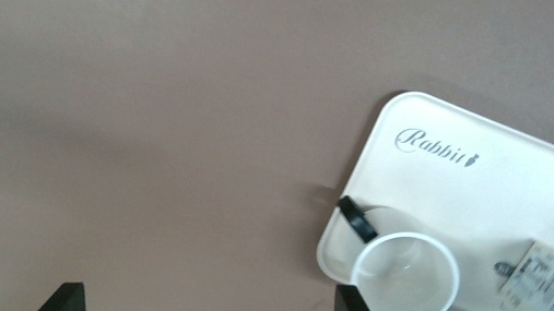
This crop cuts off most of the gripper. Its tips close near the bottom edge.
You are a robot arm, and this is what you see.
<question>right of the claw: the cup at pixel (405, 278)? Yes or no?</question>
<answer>Yes.</answer>
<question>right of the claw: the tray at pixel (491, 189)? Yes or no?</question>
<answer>Yes.</answer>
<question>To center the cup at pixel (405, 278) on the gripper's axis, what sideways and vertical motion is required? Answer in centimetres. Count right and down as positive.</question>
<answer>[19.5, 10.7]</answer>
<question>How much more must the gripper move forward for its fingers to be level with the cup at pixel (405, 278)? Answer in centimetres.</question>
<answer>28.9</answer>
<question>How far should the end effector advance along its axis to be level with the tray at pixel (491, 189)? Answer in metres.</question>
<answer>0.279</answer>
